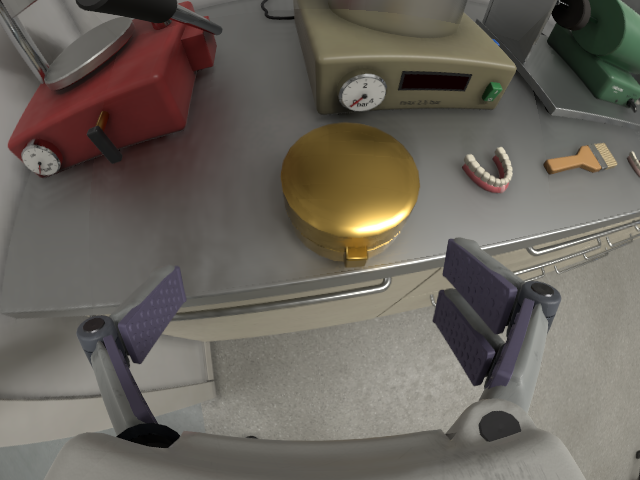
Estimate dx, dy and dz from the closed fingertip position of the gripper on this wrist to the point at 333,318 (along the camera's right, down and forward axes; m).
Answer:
(0.040, 0.194, 0.654)

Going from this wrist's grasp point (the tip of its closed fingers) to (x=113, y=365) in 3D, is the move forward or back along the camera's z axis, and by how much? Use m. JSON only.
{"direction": "back", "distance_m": 0.067}

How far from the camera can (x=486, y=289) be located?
91 millimetres

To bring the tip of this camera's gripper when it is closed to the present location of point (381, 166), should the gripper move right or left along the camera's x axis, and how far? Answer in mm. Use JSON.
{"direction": "right", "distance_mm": 49}

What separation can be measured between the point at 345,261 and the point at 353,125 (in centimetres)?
10.9

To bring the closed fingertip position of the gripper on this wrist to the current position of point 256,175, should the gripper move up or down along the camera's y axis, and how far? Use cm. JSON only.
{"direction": "up", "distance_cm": 8.3}

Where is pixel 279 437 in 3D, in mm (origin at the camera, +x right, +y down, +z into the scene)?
(-151, 739, 923)

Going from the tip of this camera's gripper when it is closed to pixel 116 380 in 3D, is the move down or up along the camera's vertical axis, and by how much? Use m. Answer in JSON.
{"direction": "down", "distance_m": 0.016}

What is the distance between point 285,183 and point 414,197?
0.09 m

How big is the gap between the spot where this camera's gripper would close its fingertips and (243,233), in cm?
14.3

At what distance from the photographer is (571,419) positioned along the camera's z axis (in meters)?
0.86

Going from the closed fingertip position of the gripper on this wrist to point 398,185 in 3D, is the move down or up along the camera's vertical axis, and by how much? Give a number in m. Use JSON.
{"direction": "up", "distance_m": 0.059}

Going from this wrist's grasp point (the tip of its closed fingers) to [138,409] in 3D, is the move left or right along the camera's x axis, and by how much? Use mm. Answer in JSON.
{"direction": "left", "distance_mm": 38}

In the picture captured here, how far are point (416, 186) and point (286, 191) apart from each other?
0.308 ft

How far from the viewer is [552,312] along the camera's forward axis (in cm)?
6.9

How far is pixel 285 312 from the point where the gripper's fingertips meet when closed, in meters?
0.46

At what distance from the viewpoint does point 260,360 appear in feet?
3.41

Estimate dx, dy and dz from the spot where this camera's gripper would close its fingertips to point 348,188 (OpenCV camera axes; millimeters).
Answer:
(23, -56, 72)

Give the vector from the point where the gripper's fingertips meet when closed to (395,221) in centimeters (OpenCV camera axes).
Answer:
(5.5, -3.2, 6.5)

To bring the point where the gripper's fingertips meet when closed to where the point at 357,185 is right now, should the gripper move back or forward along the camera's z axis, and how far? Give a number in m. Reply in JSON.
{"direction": "forward", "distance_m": 0.073}
